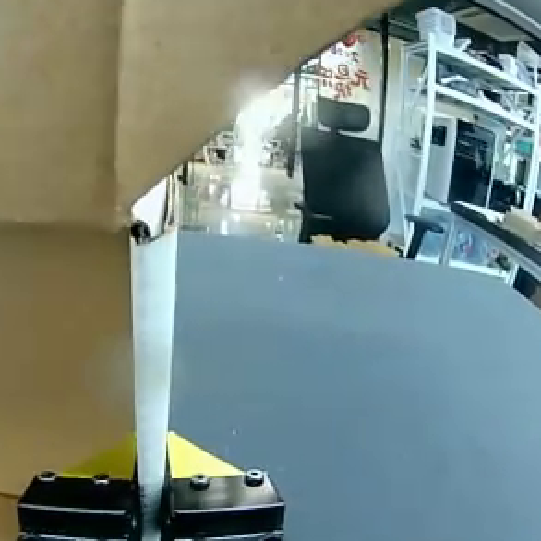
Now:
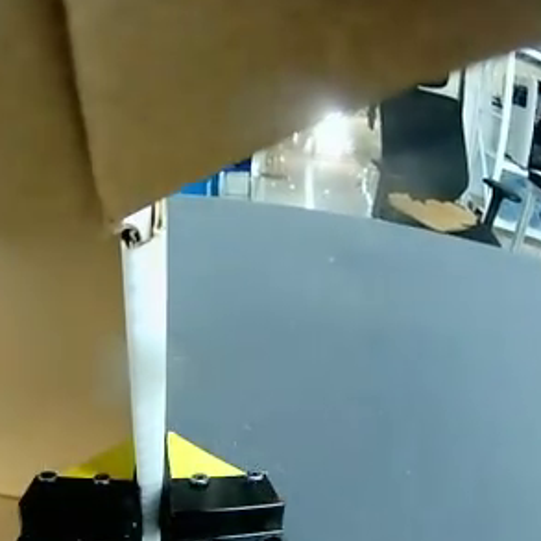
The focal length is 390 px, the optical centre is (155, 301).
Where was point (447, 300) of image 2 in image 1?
[399, 306]
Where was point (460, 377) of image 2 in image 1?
[430, 368]
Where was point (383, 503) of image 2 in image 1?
[394, 485]
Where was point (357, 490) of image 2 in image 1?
[365, 477]
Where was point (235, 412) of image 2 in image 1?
[217, 417]
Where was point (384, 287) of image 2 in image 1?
[337, 298]
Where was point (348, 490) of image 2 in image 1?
[356, 478]
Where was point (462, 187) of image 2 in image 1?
[383, 225]
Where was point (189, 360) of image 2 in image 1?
hidden
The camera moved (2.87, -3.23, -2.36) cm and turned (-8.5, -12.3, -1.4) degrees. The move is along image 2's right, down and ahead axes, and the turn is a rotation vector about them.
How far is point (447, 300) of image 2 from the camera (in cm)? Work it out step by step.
Same point in image 1: (399, 306)
Lens distortion: too large to triangulate
Estimated depth ≈ 29.5 cm
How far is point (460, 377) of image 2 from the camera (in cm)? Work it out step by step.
Same point in image 1: (430, 368)
Lens distortion: too large to triangulate
Estimated depth ≈ 21.8 cm
